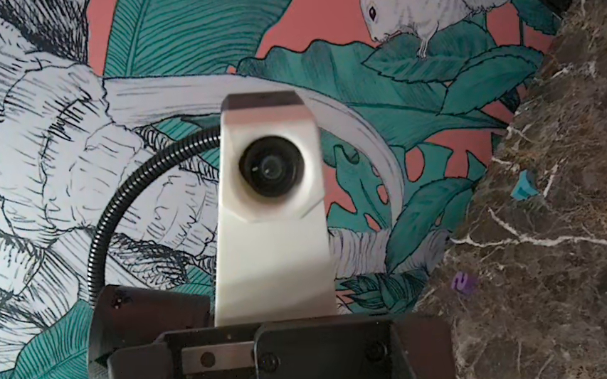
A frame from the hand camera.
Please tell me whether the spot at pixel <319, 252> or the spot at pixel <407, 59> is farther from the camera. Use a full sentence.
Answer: Comparing the spot at pixel <407, 59> and the spot at pixel <319, 252>, the more distant object is the spot at pixel <407, 59>.
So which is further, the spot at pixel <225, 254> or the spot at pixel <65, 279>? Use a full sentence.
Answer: For the spot at pixel <225, 254> versus the spot at pixel <65, 279>, the deeper object is the spot at pixel <65, 279>.
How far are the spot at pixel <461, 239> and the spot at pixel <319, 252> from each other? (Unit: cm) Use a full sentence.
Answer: The 3D distance between the spot at pixel <461, 239> and the spot at pixel <319, 252> comes to 54 centimeters.
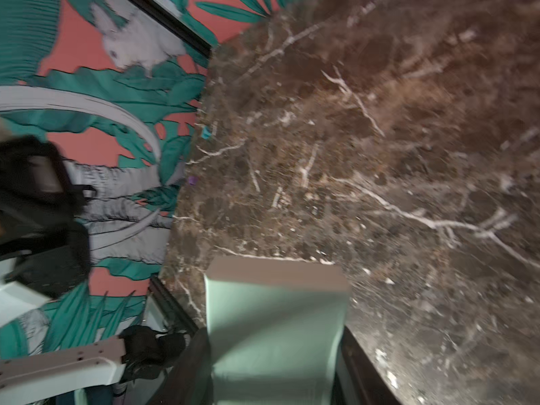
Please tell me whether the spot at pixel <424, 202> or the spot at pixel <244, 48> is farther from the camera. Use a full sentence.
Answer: Comparing the spot at pixel <244, 48> and the spot at pixel <424, 202>, the more distant object is the spot at pixel <244, 48>.
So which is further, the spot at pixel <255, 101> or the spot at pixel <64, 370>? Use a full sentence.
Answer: For the spot at pixel <255, 101> versus the spot at pixel <64, 370>, the deeper object is the spot at pixel <255, 101>.
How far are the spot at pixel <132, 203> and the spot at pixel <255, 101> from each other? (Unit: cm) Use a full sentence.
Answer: The 3D distance between the spot at pixel <132, 203> and the spot at pixel <255, 101> comes to 46 centimeters.
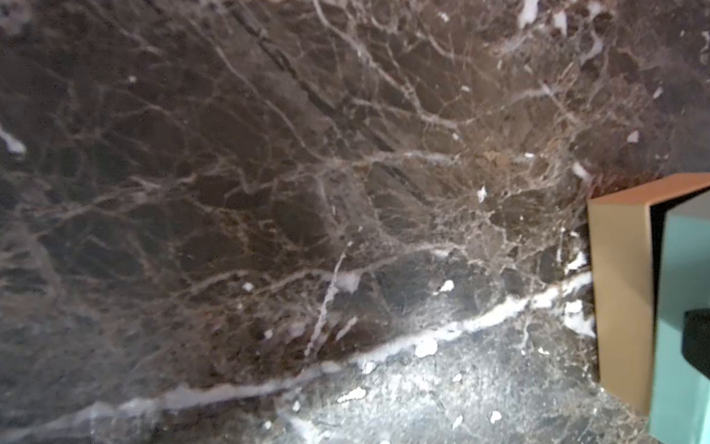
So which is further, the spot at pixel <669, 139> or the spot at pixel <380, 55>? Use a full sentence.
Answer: For the spot at pixel <669, 139> versus the spot at pixel <380, 55>, the deeper object is the spot at pixel <669, 139>.
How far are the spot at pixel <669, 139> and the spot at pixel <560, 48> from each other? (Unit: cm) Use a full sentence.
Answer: The 3D distance between the spot at pixel <669, 139> and the spot at pixel <560, 48> comes to 6 centimeters.
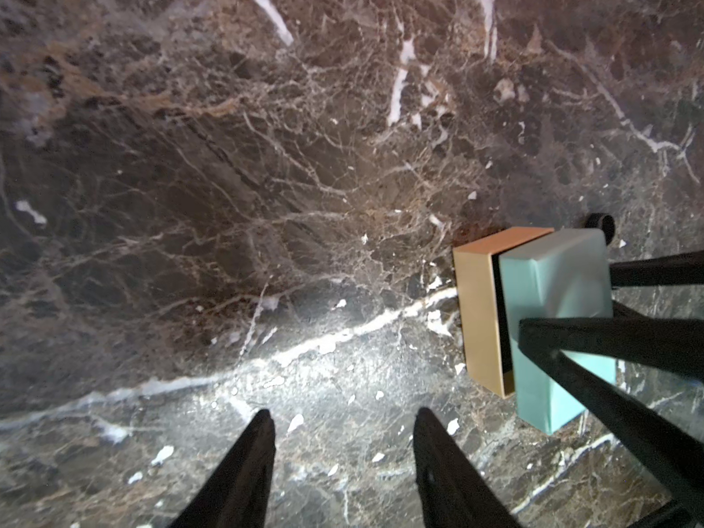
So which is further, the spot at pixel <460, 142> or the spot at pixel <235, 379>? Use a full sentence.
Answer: For the spot at pixel <460, 142> versus the spot at pixel <235, 379>, the deeper object is the spot at pixel <460, 142>.
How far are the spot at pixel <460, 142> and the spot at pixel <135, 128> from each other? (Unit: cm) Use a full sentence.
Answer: The 3D distance between the spot at pixel <460, 142> and the spot at pixel <135, 128> comes to 15 centimeters.
